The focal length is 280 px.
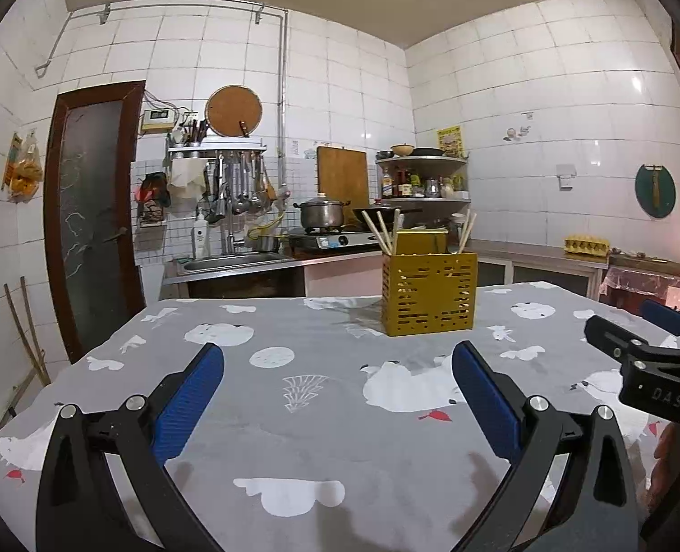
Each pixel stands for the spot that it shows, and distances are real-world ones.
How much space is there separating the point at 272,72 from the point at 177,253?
1.360m

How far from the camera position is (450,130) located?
2009 mm

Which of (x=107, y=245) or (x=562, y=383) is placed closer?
(x=562, y=383)

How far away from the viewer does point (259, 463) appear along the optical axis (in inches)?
7.09

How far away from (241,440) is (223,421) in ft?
0.113

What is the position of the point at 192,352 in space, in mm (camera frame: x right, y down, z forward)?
(-214, 113, 357)

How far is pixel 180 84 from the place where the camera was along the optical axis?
1.191m

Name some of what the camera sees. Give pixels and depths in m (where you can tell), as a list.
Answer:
- grey cloth (318, 431): 0.224 m
- yellow slotted utensil holder (429, 294): 0.425 m
- sink (237, 262)
- egg tray (586, 245)
- pot (323, 212): 1.465 m
- dark door (93, 215)

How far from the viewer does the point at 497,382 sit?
0.252 feet

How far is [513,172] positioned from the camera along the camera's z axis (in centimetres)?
164.7

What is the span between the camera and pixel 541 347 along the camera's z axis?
330mm

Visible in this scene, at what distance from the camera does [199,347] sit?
1.227ft

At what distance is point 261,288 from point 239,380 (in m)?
0.949

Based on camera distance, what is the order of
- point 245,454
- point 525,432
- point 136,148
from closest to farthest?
point 525,432, point 245,454, point 136,148

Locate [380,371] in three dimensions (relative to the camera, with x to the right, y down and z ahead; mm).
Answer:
(51, 118, 331)

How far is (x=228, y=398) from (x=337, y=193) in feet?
5.923

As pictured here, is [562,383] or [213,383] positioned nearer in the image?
[213,383]

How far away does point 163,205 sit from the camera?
1236mm
